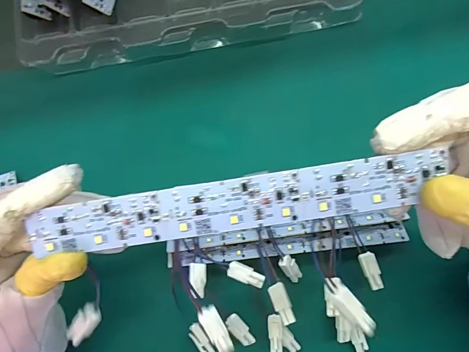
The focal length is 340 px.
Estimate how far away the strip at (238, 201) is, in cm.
15.3
